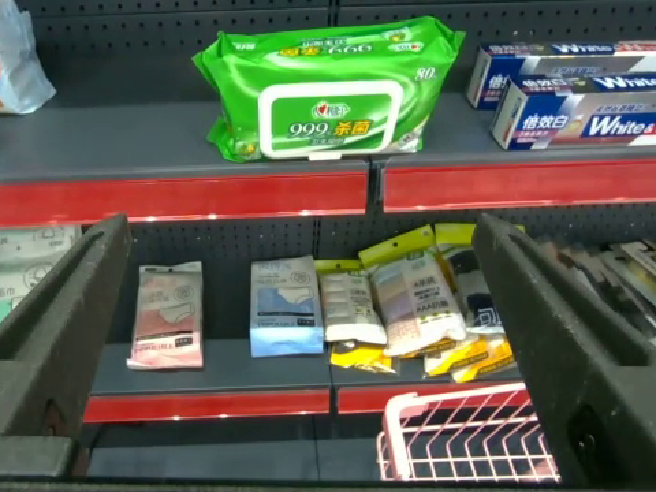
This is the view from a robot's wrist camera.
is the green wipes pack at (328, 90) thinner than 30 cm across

Yes.

